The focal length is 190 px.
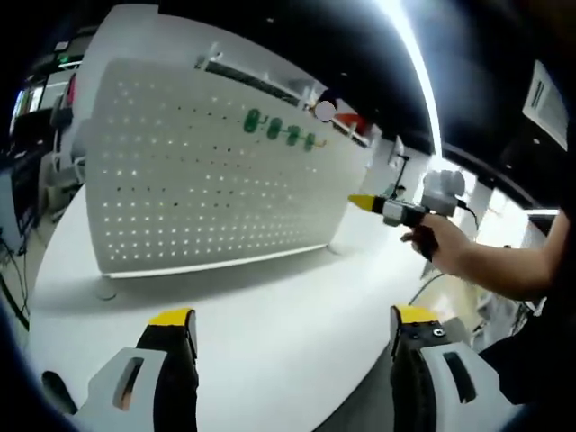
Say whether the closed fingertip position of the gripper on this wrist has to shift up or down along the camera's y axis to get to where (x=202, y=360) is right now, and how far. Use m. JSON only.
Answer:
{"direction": "down", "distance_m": 0.155}

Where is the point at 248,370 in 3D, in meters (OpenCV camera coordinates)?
(-0.063, 0.224, 0.216)

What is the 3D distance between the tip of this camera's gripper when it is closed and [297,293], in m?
0.32

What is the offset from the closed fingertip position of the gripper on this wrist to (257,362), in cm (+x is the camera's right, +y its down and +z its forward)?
(-4.9, 17.1, 11.1)

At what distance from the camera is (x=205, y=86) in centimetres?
21.3

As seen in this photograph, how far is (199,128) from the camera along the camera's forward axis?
0.804 feet

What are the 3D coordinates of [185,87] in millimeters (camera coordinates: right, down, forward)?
(-151, -190, 195)

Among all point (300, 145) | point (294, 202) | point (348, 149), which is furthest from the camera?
point (348, 149)

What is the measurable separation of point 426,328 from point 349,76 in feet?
12.51

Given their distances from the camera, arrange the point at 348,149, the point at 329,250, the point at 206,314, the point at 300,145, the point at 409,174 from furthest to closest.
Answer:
the point at 409,174 → the point at 329,250 → the point at 348,149 → the point at 300,145 → the point at 206,314

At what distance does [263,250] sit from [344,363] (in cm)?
33.1

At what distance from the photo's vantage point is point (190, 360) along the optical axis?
0.197 ft

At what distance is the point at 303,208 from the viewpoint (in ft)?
1.67

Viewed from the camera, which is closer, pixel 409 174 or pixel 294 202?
pixel 294 202

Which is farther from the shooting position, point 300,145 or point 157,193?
point 300,145

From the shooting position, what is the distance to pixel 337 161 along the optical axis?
1.656 ft

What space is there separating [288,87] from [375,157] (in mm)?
3253

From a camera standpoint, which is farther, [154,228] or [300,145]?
[300,145]

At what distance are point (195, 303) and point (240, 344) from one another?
0.364ft

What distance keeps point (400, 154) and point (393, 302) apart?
2056 millimetres

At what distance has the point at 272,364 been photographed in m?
0.24

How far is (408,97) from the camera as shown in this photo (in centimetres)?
256.2

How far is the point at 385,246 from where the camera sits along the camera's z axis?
931mm

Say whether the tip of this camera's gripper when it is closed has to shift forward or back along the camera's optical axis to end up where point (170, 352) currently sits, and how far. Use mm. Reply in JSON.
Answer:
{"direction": "back", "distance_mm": 69}

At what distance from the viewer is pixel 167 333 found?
0.07 meters

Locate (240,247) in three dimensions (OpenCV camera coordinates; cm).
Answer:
(-11.6, 6.4, 43.0)

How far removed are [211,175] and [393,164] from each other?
2270 mm
